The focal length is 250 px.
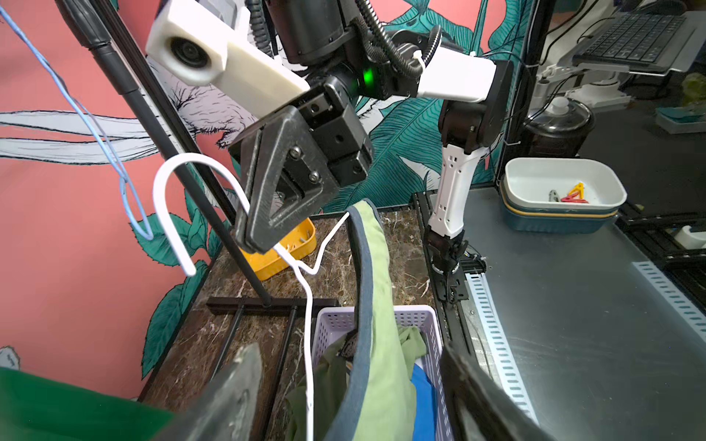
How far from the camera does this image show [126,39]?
61.6 centimetres

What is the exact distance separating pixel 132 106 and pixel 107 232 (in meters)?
0.408

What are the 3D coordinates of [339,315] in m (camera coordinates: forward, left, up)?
(0.569, 0.018, -0.218)

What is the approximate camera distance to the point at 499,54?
63.5 cm

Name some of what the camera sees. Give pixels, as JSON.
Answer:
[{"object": "white hanger", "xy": [156, 193]}]

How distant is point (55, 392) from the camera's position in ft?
1.070

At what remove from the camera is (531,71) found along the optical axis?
632 millimetres

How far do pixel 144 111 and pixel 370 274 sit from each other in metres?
0.382

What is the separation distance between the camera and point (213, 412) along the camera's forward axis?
6.4 centimetres

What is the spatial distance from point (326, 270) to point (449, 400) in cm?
68.0

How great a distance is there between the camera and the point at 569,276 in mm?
598

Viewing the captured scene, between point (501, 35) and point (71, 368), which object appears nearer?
point (71, 368)

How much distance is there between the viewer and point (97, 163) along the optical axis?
1.913ft

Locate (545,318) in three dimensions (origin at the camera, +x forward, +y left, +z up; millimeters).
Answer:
(544, -436, -216)

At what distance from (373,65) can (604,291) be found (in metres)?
0.712

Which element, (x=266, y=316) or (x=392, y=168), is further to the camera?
(x=392, y=168)

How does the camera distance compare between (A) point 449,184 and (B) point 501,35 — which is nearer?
(A) point 449,184

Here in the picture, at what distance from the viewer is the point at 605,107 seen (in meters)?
1.041
